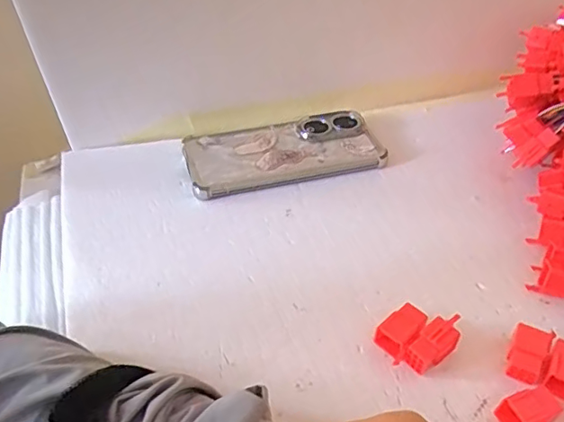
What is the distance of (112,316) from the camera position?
350 millimetres

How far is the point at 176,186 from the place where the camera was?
442 millimetres

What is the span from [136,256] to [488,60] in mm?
407

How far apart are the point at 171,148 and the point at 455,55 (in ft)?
0.983

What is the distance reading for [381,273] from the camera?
37.1 centimetres

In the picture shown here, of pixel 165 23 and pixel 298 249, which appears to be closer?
pixel 165 23

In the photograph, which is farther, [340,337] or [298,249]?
[298,249]

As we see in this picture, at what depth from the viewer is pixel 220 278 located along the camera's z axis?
14.62 inches

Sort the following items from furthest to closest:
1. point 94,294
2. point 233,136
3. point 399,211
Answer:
point 233,136, point 399,211, point 94,294

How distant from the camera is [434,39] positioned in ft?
1.718

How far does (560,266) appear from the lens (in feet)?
1.132

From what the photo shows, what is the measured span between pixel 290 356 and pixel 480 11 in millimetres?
383

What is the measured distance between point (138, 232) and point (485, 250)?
25.7cm

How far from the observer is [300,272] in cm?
37.4

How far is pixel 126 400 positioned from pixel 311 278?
0.535 ft

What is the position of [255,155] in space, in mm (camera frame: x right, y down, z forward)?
(-23, -46, 455)

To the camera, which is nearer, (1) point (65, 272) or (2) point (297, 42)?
(1) point (65, 272)

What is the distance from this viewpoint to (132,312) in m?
0.351

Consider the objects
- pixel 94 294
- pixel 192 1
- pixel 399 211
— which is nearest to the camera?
pixel 192 1

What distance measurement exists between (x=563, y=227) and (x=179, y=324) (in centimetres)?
27.1

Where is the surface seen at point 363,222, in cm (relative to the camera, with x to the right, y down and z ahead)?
(6.3, 0.9, 41.2)

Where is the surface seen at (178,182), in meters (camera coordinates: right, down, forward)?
(-0.084, -0.023, 0.445)

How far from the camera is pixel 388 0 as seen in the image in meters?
0.460
